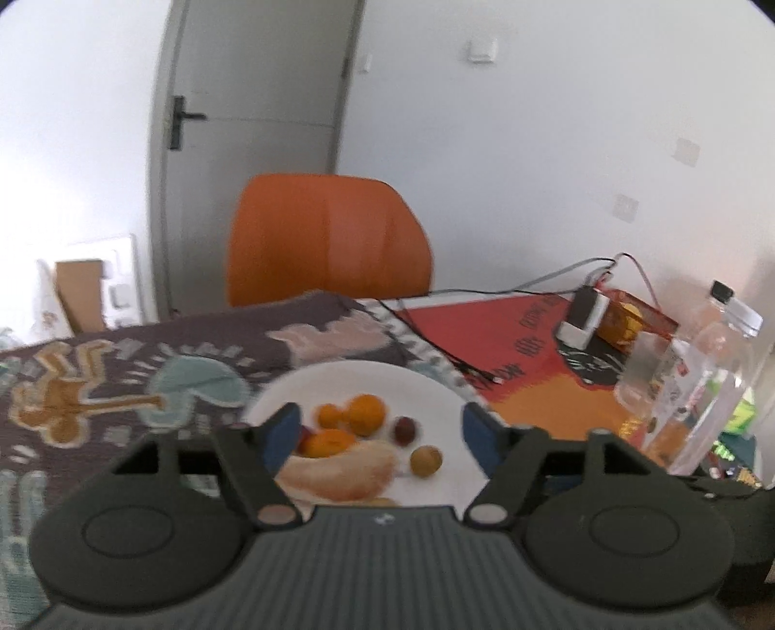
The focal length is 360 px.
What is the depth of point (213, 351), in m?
0.377
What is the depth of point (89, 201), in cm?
106.8
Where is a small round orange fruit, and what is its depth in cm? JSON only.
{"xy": [367, 412], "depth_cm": 30.1}
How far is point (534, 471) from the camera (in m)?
0.074
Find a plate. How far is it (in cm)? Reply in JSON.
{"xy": [407, 392], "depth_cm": 34.2}
